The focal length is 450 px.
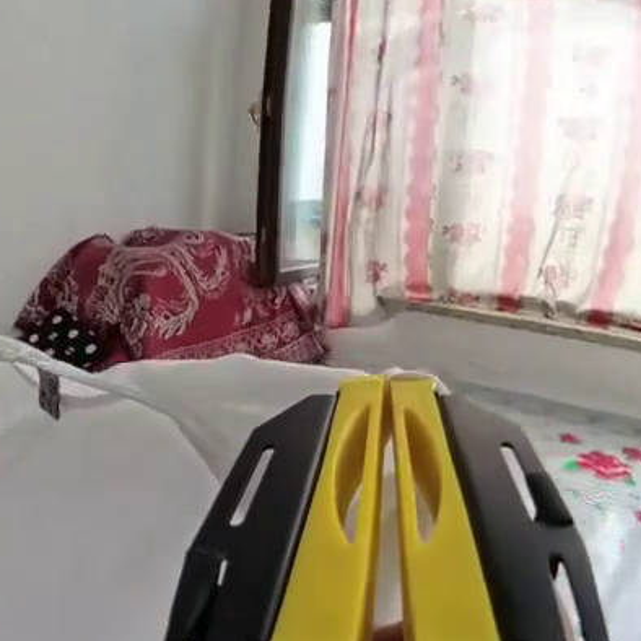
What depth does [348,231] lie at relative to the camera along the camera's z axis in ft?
7.668

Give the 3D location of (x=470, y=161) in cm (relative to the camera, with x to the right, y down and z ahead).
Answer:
(73.3, -81.1, 215.2)

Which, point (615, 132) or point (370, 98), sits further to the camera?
point (370, 98)

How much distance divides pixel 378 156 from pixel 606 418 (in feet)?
5.694

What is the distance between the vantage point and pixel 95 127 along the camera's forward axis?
204.9cm

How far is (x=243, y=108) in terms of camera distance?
2.773m

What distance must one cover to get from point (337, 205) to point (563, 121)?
1.190 m

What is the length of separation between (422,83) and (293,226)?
38.98 inches

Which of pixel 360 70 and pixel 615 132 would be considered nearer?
pixel 615 132

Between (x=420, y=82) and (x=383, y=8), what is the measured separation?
0.465m

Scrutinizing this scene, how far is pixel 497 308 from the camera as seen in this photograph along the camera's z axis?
2227 mm

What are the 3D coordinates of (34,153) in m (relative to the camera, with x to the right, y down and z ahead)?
(-1.307, -0.792, 1.827)

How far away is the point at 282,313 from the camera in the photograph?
7.932ft

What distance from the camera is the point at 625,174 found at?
5.993ft

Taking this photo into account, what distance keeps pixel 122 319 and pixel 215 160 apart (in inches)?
54.20

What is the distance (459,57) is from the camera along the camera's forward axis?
2054 millimetres

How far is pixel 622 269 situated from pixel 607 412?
71.7cm

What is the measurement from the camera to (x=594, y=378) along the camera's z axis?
75.85 inches

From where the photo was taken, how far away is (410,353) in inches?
93.72

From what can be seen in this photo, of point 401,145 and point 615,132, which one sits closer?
point 615,132

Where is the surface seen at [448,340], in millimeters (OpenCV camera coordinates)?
(652, 94, 2266)
